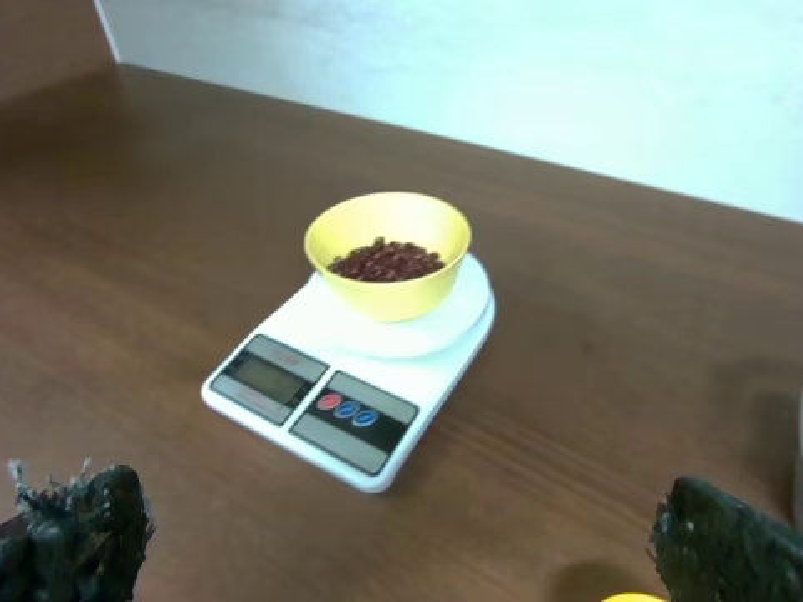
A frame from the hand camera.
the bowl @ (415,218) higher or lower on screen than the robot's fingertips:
higher
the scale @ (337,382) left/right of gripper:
left
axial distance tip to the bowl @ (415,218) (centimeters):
36
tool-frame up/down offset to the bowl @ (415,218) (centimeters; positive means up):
-5
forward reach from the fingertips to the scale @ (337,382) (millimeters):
244
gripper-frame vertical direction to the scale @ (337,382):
down
